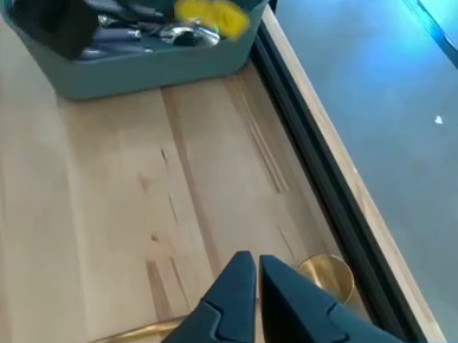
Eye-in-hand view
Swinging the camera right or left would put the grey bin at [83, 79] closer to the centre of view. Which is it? left
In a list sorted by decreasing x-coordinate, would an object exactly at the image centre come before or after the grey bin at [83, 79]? before
